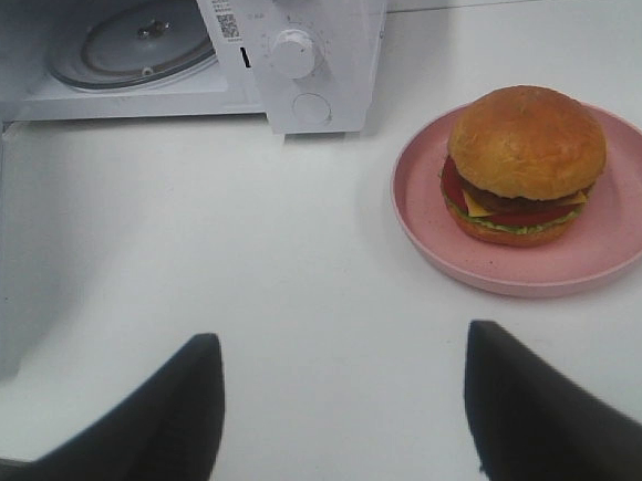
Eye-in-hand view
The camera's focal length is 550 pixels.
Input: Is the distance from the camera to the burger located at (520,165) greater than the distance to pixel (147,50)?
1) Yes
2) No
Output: 2
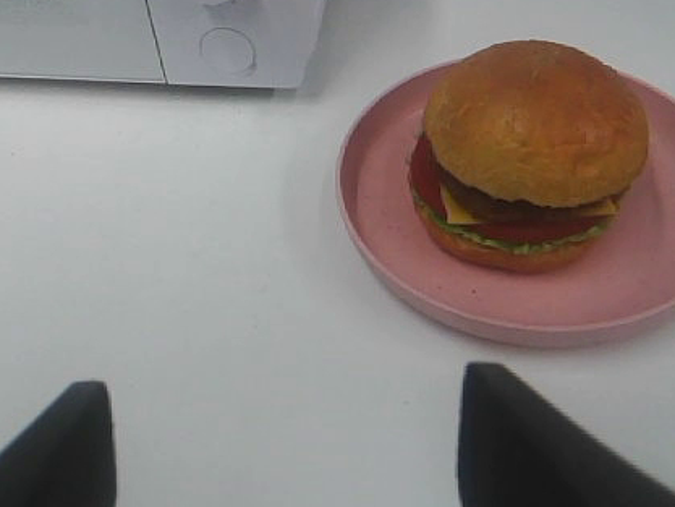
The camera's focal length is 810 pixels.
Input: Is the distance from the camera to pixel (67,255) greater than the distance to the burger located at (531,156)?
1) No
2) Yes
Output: 2
